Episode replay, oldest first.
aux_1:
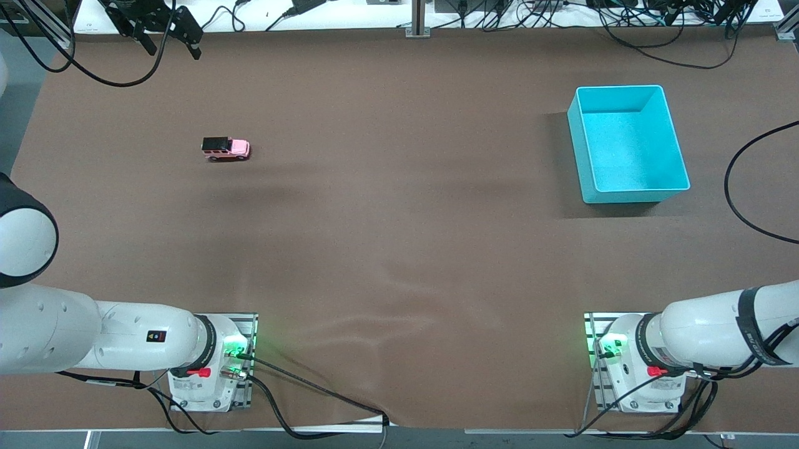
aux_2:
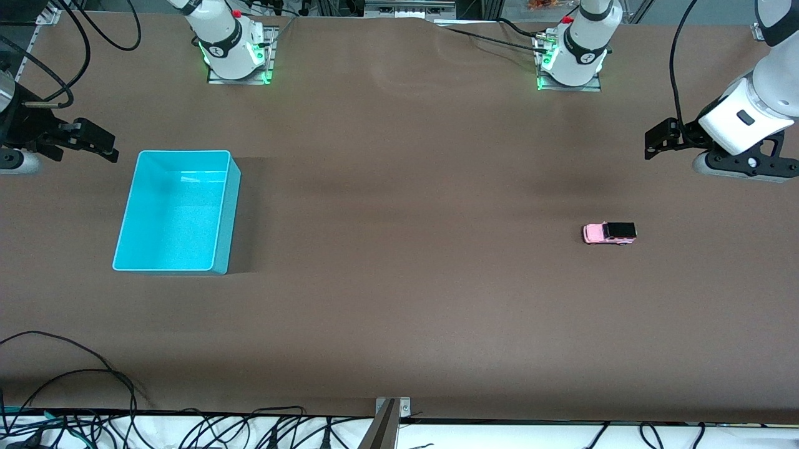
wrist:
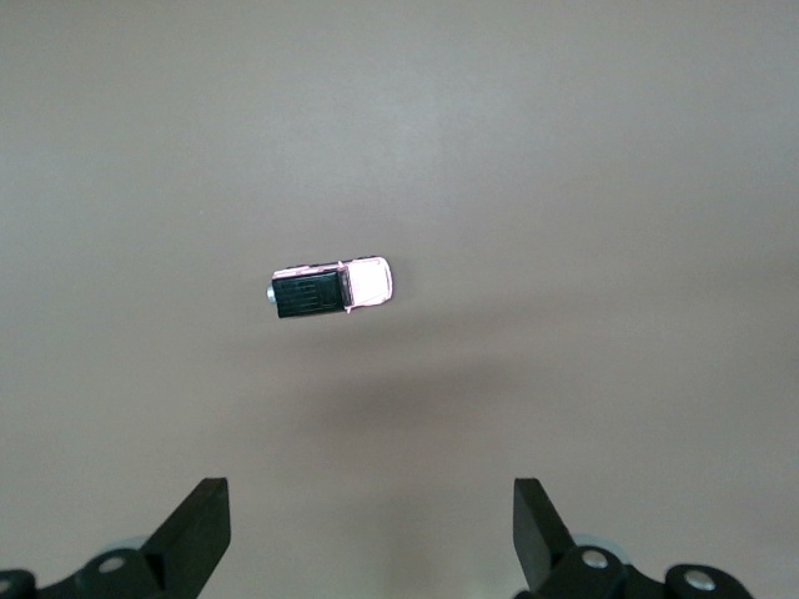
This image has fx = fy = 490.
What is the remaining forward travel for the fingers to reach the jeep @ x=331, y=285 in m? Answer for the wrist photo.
roughly 0.345 m
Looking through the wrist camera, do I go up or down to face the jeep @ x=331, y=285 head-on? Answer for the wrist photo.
up
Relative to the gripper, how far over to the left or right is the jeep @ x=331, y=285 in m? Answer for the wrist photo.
left 0.065 m
